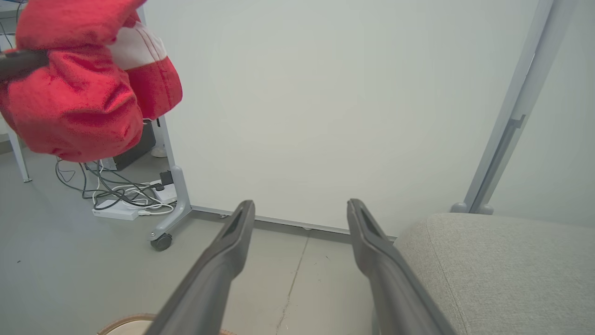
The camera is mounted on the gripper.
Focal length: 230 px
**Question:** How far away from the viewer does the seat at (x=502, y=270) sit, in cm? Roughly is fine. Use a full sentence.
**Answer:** Seen from the camera, the seat at (x=502, y=270) lies at a depth of 27 cm.

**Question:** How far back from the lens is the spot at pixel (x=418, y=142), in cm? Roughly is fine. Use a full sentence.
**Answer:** The spot at pixel (x=418, y=142) is at a depth of 61 cm.

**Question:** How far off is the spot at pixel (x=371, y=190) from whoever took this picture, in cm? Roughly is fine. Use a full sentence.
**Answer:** The z-distance from the camera to the spot at pixel (x=371, y=190) is 70 cm.

